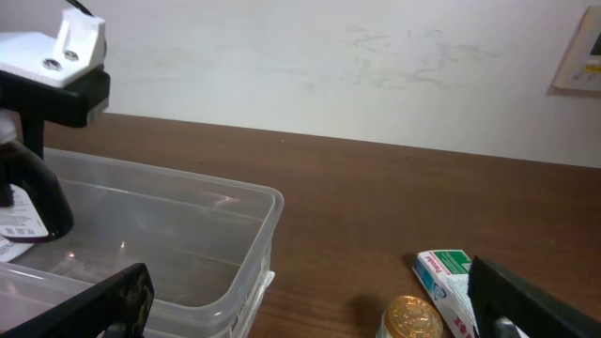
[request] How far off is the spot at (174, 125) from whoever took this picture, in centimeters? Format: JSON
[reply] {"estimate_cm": 65}
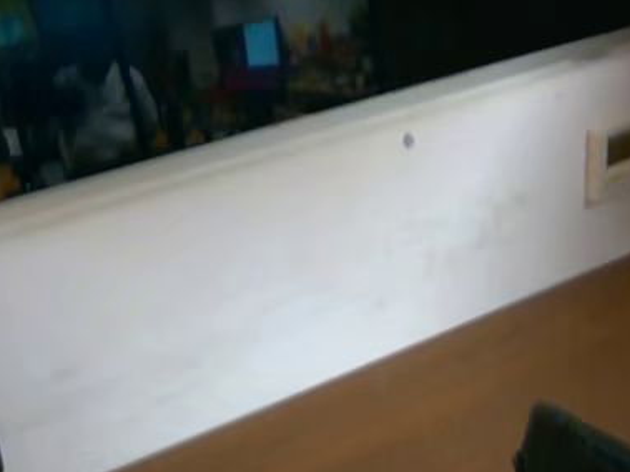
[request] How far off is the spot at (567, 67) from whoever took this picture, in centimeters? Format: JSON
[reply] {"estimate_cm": 88}
